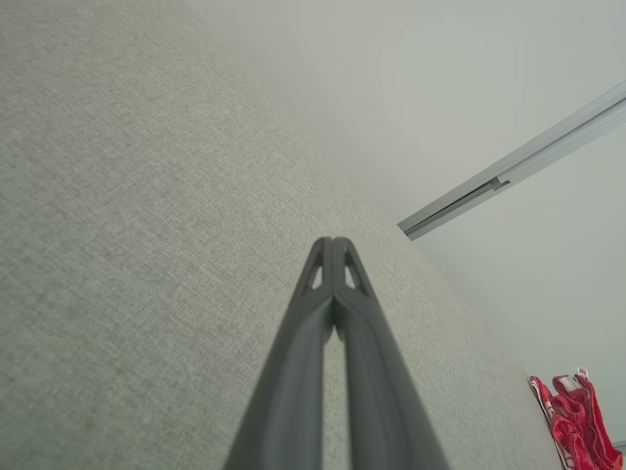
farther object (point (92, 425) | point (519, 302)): Point (519, 302).
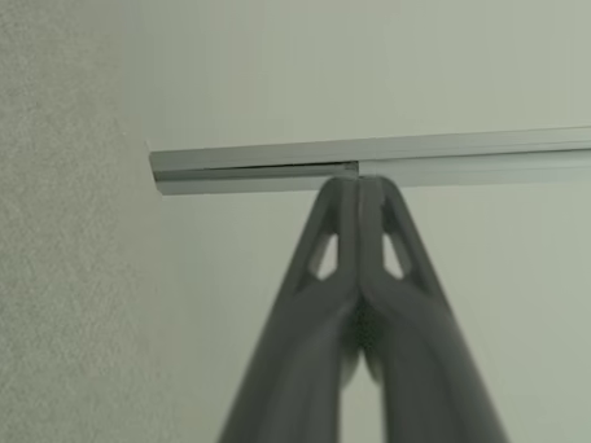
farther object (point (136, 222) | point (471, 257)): Point (471, 257).
